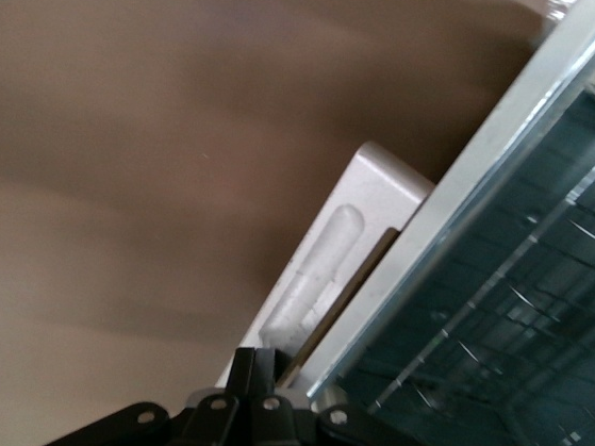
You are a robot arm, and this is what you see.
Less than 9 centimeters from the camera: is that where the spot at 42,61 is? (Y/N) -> N
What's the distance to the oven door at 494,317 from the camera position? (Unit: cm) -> It's 27.4 centimeters away.
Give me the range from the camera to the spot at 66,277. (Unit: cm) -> Roughly 29.6 centimeters.
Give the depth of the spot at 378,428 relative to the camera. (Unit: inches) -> Approximately 3.8 inches.
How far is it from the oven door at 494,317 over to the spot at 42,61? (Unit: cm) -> Roughly 31.3 centimeters in a straight line.
